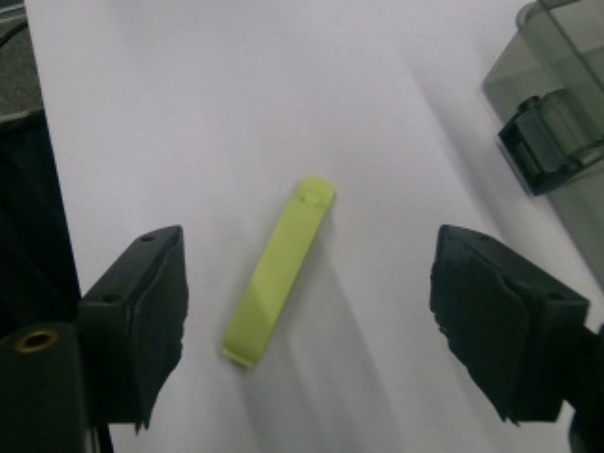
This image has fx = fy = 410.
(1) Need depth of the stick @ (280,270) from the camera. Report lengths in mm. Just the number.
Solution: 128
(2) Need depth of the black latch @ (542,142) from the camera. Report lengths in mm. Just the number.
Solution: 132
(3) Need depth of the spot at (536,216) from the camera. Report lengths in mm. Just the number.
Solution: 151
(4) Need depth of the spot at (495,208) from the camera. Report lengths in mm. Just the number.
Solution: 151
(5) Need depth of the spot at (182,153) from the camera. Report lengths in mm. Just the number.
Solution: 152
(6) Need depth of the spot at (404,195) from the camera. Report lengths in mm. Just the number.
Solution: 151
